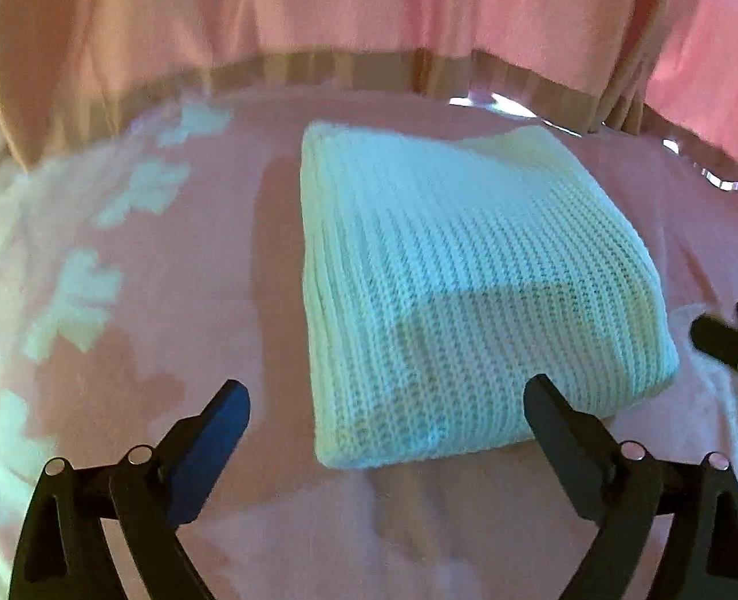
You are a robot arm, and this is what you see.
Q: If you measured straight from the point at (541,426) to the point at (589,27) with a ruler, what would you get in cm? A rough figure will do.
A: 50 cm.
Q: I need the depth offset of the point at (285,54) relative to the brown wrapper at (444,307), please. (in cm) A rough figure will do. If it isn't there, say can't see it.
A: can't see it
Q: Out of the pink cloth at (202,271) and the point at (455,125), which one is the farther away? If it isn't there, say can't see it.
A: The point at (455,125).
